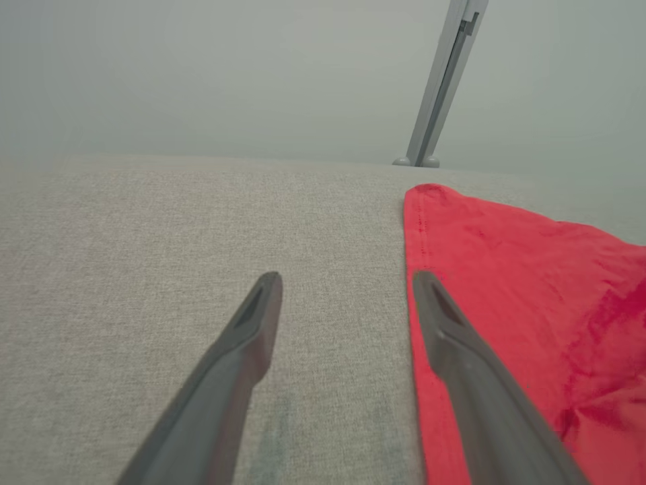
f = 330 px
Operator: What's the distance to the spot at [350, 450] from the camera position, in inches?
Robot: 5.4 inches
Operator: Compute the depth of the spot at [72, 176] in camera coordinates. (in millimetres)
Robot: 284 millimetres
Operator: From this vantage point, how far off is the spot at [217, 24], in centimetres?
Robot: 49.6 centimetres
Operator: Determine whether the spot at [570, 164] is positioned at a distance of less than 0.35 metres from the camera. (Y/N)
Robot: N
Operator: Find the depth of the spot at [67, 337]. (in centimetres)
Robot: 16.8 centimetres
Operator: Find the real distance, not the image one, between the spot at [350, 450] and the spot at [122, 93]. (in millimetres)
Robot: 602 millimetres
